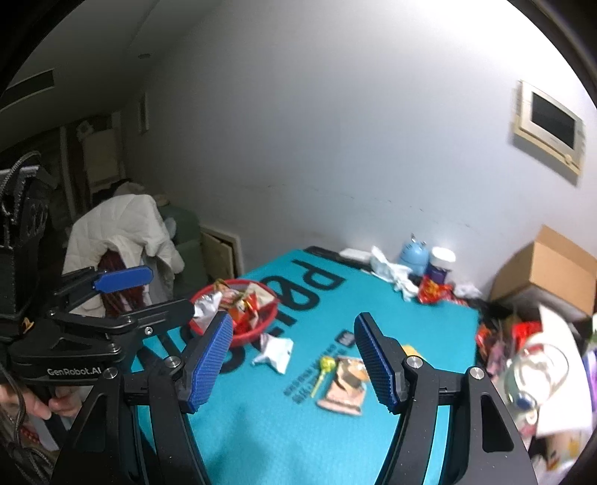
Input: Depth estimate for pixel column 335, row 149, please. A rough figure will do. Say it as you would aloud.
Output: sixty-three centimetres
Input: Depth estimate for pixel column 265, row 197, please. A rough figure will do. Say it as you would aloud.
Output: eighty-nine centimetres
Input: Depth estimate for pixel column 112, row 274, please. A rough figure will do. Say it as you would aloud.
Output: fifteen centimetres
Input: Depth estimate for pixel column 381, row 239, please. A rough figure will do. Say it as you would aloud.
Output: sixty-five centimetres
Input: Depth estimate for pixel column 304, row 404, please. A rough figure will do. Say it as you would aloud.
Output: twenty-nine centimetres
